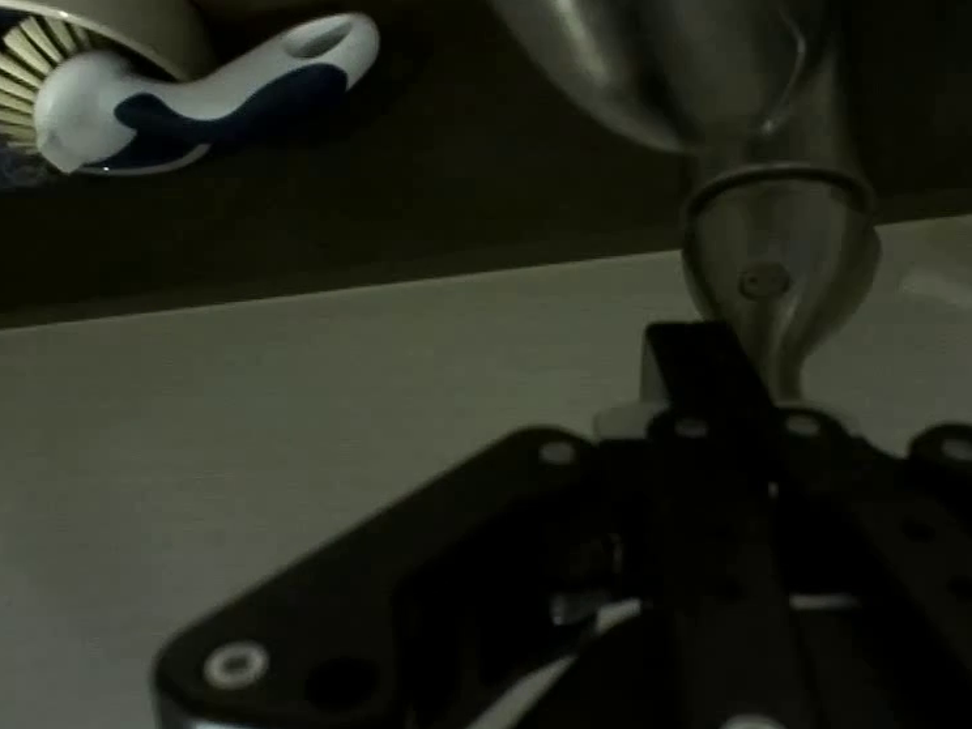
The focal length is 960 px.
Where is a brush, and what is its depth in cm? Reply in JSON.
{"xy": [67, 94], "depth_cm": 37.0}
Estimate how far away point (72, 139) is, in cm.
37.9
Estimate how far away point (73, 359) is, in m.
0.466
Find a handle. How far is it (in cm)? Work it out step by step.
Pixel: (282, 81)
Edges: (125, 126), (377, 48)
Span in pixels = sqrt((377 - 125)**2 + (126 - 48)**2) = 264 px
Real span ~ 10.4 cm
Distance from the camera = focal length * real span / span in pixels = 960 * 10.4 / 264 = 37.8 cm
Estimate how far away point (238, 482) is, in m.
0.407
